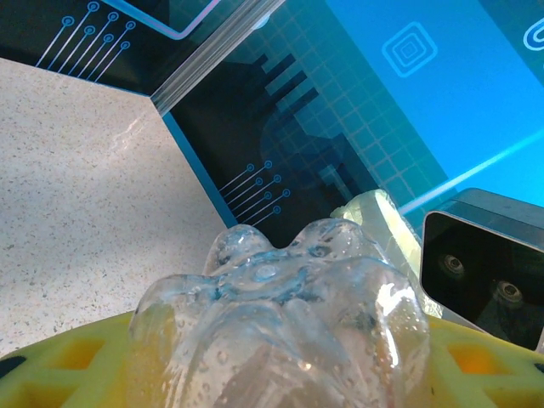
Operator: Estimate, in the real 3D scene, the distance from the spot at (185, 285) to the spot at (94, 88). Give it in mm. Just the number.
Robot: 636
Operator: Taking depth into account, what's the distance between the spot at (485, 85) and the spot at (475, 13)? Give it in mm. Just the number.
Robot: 121
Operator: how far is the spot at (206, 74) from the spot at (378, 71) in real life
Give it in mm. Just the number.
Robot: 369
